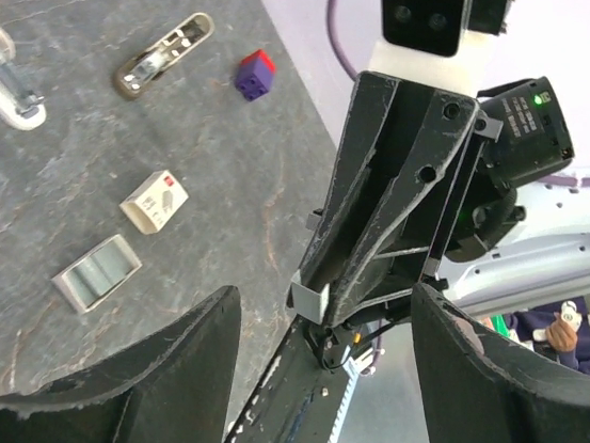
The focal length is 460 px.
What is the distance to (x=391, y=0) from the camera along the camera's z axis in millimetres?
224

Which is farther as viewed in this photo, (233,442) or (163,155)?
(163,155)

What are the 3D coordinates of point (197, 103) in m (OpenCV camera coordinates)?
(-0.103, -0.126, 0.505)

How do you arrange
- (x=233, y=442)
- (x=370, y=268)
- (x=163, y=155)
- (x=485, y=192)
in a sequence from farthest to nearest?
(x=163, y=155) → (x=233, y=442) → (x=485, y=192) → (x=370, y=268)

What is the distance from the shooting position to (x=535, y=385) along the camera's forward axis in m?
0.066

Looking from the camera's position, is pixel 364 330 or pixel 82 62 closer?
pixel 82 62

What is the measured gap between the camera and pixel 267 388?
440mm

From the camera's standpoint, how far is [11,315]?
0.279m

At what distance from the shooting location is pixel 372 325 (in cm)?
67.5

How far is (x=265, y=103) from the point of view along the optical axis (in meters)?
0.634

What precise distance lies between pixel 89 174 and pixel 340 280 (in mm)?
253

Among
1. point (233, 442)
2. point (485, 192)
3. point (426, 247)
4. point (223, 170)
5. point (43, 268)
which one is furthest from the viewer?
point (223, 170)

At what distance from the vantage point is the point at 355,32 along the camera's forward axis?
734 millimetres

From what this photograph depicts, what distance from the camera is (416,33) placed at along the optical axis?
0.232 meters

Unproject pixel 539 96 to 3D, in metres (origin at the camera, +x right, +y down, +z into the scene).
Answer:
(0.149, -0.076, 0.271)

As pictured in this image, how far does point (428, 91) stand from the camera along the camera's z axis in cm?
22.4

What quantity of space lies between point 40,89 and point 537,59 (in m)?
0.643

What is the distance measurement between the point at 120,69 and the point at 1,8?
0.092 m

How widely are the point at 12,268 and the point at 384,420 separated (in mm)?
500

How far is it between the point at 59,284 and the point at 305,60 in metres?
0.590

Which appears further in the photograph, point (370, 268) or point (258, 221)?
point (258, 221)

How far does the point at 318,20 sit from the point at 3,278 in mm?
619

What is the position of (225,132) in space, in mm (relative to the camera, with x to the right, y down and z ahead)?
(-77, -99, 530)
